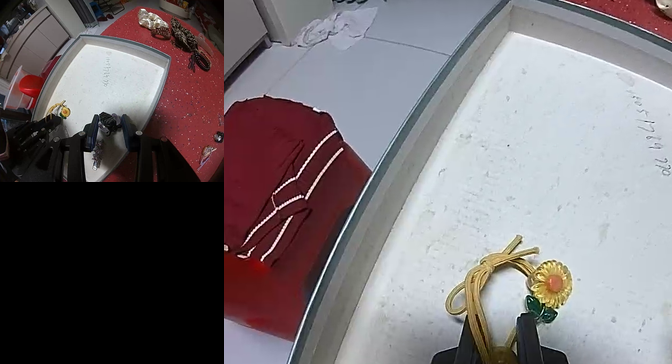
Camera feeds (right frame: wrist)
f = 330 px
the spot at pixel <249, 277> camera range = 39.2 cm.
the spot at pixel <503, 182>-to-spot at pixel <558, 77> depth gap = 3.4 cm.
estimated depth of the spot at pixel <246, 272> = 38.5 cm.
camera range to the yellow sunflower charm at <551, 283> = 12.4 cm.
